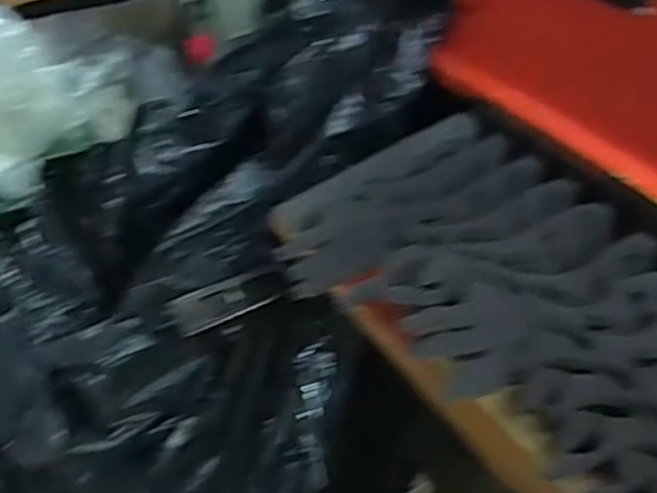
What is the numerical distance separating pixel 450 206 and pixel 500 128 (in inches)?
5.74

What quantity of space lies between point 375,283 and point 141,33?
4.086ft

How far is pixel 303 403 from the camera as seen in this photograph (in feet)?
3.751

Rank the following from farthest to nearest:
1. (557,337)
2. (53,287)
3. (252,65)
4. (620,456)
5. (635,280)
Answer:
(53,287) > (252,65) > (635,280) > (557,337) > (620,456)

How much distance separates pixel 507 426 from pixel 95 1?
1410 millimetres

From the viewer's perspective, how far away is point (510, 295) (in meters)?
0.628

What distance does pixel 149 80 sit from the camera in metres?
1.719

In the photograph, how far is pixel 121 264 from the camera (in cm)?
123.2

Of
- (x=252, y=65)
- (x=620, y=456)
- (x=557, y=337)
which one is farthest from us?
(x=252, y=65)

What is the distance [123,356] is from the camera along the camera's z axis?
974 millimetres

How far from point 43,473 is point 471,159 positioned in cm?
96.7

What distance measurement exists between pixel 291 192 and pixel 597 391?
46.0 cm

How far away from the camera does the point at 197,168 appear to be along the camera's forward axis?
114.8 centimetres

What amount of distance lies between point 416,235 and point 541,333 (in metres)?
0.202

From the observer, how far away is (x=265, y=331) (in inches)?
42.96

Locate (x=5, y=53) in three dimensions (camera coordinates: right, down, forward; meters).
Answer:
(-0.591, -0.349, 1.348)

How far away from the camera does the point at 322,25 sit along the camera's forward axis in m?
0.923

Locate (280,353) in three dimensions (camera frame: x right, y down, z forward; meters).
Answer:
(-0.076, 0.171, 1.117)

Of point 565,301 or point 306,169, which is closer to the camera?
point 565,301

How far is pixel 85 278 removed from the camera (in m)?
1.146

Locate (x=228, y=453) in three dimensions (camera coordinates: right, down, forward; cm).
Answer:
(-16.4, 34.3, 115.6)

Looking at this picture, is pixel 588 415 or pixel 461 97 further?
pixel 461 97

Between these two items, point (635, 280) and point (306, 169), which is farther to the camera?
point (306, 169)
